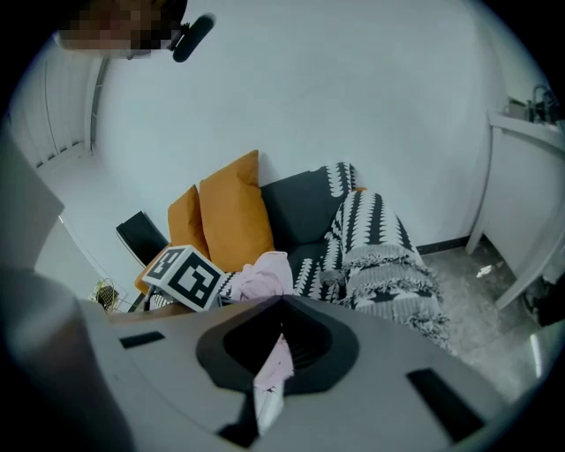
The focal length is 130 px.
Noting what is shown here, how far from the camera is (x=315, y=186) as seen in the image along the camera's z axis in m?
0.50

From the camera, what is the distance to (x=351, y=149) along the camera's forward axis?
438mm

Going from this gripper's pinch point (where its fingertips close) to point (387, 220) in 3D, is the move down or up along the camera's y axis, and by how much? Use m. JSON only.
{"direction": "up", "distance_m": 0.067}

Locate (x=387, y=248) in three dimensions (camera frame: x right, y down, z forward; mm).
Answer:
(189, 40, 204)

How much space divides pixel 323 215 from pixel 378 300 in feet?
1.30

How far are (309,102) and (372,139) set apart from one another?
26.7 centimetres

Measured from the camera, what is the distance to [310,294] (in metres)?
0.37

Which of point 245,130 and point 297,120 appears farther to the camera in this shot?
point 245,130

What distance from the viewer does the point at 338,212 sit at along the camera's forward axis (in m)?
0.47

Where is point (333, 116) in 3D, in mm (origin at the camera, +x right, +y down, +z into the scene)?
(180, -399, 386)

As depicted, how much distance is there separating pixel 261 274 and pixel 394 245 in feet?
0.84

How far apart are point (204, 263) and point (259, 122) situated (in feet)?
1.85

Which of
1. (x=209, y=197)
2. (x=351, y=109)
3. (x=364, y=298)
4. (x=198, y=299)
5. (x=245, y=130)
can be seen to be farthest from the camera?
(x=209, y=197)

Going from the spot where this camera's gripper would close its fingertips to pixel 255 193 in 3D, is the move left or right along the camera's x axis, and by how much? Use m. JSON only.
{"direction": "left", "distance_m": 0.107}

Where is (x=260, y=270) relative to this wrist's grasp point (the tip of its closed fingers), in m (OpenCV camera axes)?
(-0.038, 0.035, 0.148)

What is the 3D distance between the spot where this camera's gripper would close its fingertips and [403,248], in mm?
238

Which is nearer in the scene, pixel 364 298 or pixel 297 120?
pixel 364 298

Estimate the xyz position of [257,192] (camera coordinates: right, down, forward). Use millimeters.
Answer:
(-109, -138, 537)

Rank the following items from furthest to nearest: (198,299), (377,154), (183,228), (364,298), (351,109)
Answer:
(183,228) → (377,154) → (351,109) → (364,298) → (198,299)

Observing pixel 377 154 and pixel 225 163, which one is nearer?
pixel 377 154

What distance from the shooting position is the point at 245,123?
0.47m

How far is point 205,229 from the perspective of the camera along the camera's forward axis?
59.1 cm

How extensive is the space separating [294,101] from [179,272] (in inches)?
23.49

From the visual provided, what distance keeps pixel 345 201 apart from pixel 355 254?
0.25 meters

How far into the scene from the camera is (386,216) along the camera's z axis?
27.2 centimetres

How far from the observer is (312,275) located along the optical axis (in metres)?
0.43

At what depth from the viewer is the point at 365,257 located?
22.2 centimetres
